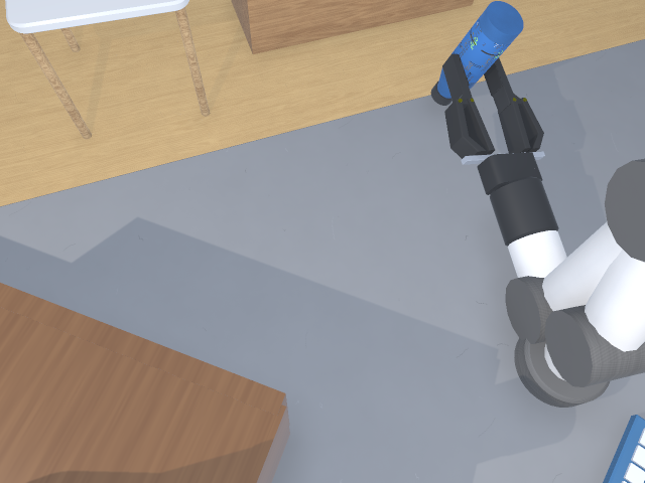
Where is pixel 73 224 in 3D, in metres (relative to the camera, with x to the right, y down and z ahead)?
(-0.274, -0.018, 0.586)

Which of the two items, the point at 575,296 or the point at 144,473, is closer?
the point at 144,473

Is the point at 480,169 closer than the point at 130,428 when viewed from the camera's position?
No

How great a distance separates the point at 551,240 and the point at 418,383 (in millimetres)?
195

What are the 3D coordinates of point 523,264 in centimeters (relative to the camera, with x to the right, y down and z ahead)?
(20.2, 2.3, 52.3)

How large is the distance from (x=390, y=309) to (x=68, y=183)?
1.392 m

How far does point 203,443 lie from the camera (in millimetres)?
327

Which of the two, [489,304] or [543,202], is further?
[489,304]

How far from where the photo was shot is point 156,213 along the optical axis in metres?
0.596

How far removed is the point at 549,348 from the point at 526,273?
0.081m

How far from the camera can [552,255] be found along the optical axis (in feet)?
1.680

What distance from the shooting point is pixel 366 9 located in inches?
73.92

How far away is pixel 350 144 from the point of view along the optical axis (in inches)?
25.52

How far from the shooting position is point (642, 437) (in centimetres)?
49.6

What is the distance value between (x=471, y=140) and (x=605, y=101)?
0.281 metres

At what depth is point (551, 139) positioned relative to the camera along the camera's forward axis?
26.20 inches

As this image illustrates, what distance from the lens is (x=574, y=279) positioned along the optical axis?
0.438 meters
